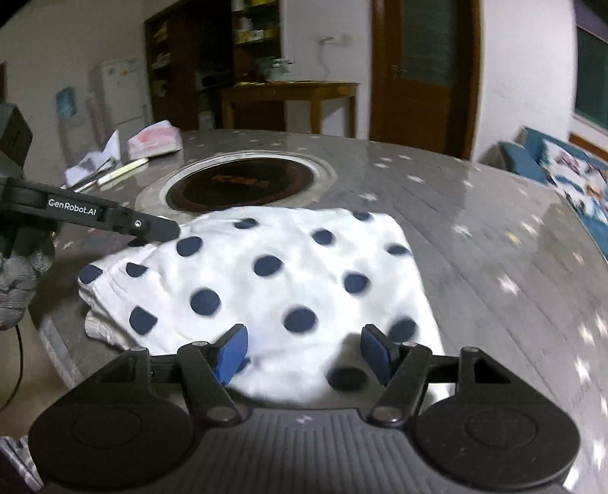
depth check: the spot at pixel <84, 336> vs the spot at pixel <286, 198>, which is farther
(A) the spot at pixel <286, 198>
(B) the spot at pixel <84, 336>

(A)

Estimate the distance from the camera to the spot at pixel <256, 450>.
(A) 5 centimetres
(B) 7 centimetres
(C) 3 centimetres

(A)

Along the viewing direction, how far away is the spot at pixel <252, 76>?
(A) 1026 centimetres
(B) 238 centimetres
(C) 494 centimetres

(B)

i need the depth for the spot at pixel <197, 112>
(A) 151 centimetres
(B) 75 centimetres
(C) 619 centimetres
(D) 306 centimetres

(D)

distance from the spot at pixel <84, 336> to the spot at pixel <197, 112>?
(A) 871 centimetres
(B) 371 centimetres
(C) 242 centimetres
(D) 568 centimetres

(B)

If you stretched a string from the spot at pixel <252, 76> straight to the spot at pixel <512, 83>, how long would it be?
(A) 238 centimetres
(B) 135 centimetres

(A)

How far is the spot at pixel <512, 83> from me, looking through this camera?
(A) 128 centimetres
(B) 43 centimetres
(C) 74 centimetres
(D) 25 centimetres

(A)

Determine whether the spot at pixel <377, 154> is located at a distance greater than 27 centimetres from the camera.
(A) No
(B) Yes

(B)

